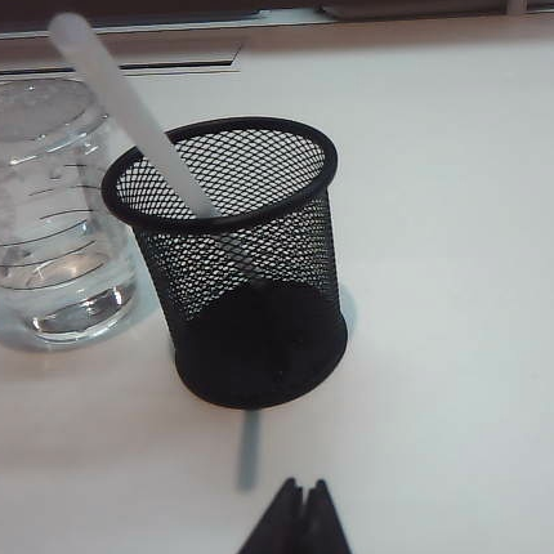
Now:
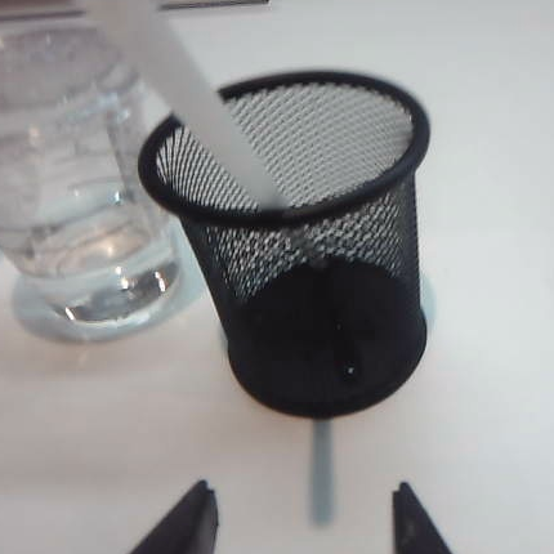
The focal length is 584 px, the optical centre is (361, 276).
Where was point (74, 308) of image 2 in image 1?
[40, 321]
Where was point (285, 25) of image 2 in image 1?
[247, 87]
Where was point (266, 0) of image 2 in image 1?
[228, 63]
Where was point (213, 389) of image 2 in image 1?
[160, 388]
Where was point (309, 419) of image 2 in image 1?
[242, 410]
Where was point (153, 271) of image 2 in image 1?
[112, 290]
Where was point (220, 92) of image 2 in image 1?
[168, 132]
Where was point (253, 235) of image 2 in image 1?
[190, 240]
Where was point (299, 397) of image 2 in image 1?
[234, 390]
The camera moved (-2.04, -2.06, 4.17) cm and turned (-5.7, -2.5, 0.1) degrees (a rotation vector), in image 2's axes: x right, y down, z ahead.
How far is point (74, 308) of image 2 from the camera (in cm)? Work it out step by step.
Match in image 1: (40, 321)
Lens distortion: small
With the camera's turn undone = (40, 321) rotated by (5.7, 2.5, -0.1) degrees = (73, 263)
Disparity in y = 263 - 308 = -45 px
Pixels from centre = 263 - 276 = -13 px
Depth = (focal length * move down - pixels from centre * move ahead) / disparity = (584 * (-2.06) - (-13) * 4.17) / (-45) = (-1203.04 - (-54.21)) / (-45) = -1148.83 / (-45) = 25.5 cm
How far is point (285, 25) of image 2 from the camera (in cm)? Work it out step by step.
Match in image 1: (247, 87)
Lens distortion: small
With the camera's turn undone = (247, 87) rotated by (5.7, 2.5, -0.1) degrees = (269, 22)
Disparity in x = 269 - 285 = -16 px
Pixels from centre = 269 - 361 = -92 px
Depth = (focal length * move right - pixels from centre * move ahead) / disparity = (584 * (-2.04) - (-92) * 4.17) / (-16) = (-1191.36 - (-383.64)) / (-16) = -807.72 / (-16) = 50.5 cm
